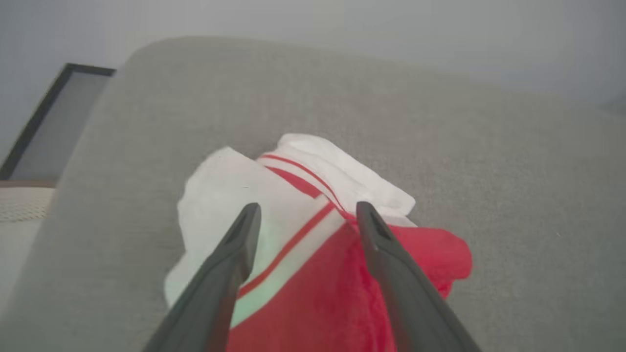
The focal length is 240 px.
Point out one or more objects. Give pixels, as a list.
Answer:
- apparent basket [24, 208]

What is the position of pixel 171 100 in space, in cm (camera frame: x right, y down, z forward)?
(-15.4, -7.5, 25.9)

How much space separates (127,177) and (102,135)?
6.3 cm

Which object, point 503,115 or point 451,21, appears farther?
point 451,21

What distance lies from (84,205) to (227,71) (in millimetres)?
196

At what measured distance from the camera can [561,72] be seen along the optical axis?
43.5 centimetres

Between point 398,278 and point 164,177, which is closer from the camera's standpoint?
point 398,278

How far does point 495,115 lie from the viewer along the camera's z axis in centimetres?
27.6

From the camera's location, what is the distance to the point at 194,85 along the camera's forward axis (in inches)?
10.65

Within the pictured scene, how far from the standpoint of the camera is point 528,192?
23.3 centimetres

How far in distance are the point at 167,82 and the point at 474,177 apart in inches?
13.62

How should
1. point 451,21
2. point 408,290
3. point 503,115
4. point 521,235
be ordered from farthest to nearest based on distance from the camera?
point 451,21 → point 503,115 → point 521,235 → point 408,290

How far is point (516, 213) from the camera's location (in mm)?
221

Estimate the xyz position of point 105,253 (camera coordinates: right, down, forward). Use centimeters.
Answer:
(-16.9, 6.9, 18.9)

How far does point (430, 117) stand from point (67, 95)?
932mm

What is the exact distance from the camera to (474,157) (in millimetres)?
244

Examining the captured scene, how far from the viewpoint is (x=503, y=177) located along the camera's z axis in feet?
0.78

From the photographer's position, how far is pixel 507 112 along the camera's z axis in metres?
0.28
